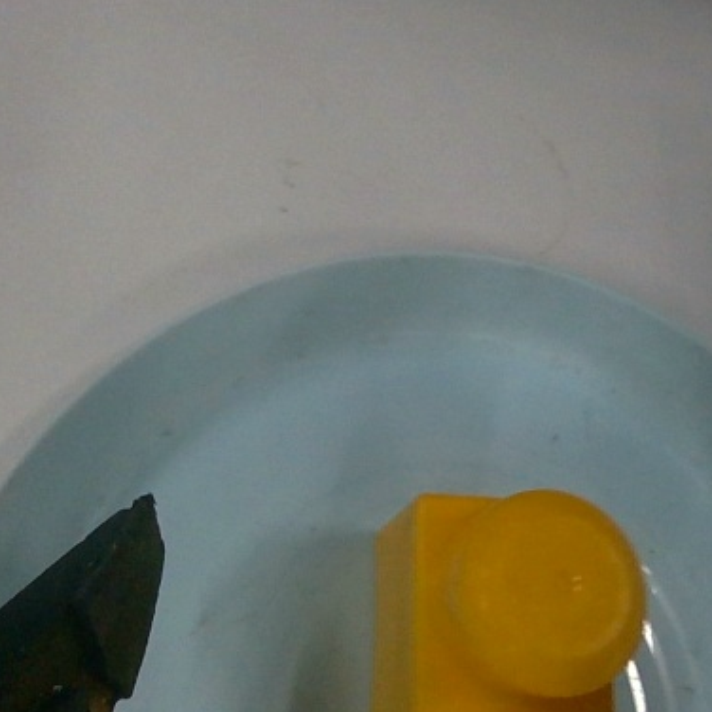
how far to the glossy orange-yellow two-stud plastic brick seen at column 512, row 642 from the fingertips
1.4 centimeters
